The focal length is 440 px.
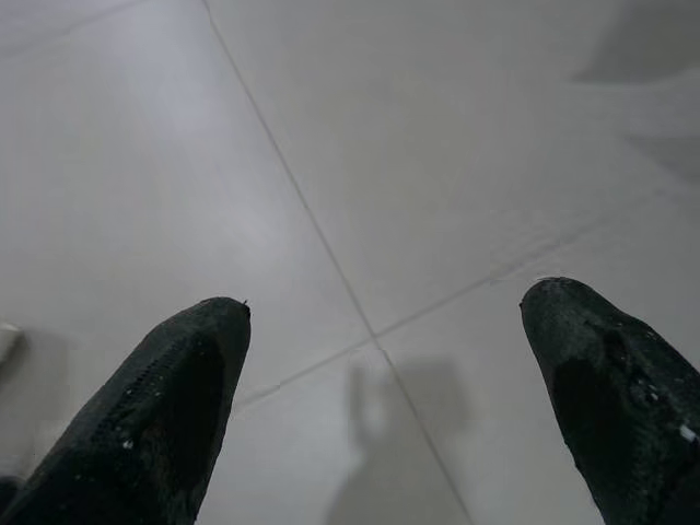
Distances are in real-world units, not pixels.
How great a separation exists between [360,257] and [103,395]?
0.42m

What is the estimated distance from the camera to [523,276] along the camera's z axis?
471 mm

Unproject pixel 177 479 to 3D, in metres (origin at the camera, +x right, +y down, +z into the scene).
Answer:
(-0.027, 0.033, 0.068)

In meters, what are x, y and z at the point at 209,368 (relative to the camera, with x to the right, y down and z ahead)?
(-0.025, 0.019, 0.079)

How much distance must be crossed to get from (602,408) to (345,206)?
0.44 metres

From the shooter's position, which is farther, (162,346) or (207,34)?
(207,34)

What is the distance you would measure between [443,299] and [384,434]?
148 millimetres

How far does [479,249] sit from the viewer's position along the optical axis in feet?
1.58

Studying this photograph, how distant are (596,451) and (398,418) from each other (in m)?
0.38

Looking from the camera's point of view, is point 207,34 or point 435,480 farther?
point 207,34

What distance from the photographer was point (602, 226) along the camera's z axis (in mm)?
484

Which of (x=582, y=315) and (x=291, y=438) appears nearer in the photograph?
(x=582, y=315)

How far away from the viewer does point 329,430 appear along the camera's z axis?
0.44 m

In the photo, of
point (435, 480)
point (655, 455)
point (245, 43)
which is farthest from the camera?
point (245, 43)

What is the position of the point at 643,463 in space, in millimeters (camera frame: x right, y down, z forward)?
(42, 29, 64)

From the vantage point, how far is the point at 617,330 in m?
0.07

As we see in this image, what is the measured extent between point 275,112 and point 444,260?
0.27 metres

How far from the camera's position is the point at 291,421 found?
0.44 meters

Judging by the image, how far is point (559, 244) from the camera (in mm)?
480

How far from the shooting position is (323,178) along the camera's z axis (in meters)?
0.51

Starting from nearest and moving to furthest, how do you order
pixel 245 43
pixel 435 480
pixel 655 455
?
pixel 655 455 < pixel 435 480 < pixel 245 43

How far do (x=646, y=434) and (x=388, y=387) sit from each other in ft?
1.30

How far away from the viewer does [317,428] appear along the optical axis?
1.434ft
